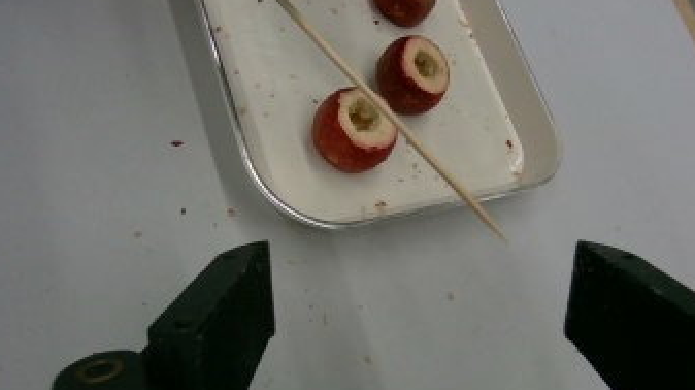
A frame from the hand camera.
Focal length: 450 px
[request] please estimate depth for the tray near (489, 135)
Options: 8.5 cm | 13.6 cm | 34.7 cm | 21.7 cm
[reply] 21.7 cm
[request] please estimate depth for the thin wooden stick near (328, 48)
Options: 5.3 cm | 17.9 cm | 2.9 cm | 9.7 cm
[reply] 17.9 cm
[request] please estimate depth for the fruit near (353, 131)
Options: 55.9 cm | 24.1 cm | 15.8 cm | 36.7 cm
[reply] 15.8 cm
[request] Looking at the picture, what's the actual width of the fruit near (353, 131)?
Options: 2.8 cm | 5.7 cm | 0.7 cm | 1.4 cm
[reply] 2.8 cm
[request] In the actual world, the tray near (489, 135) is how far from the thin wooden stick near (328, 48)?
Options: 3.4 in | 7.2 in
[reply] 3.4 in
